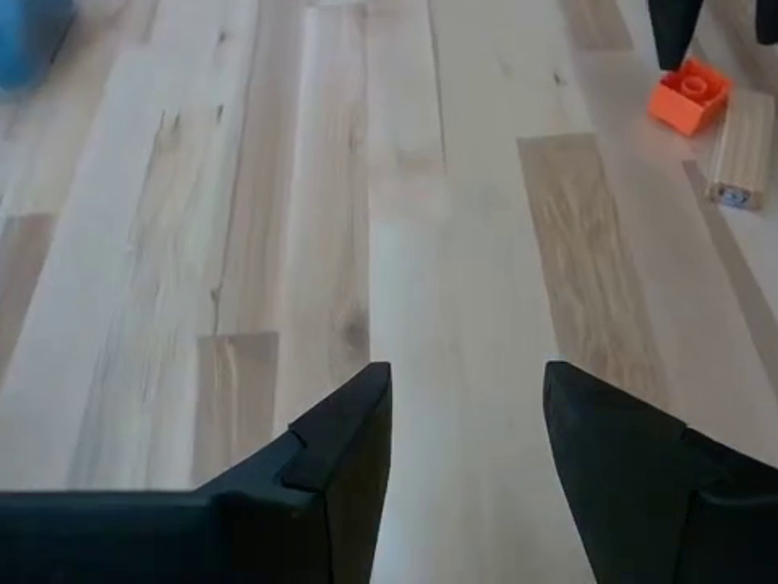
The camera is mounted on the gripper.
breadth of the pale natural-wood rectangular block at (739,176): 0.027 m
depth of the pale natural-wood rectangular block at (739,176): 0.270 m
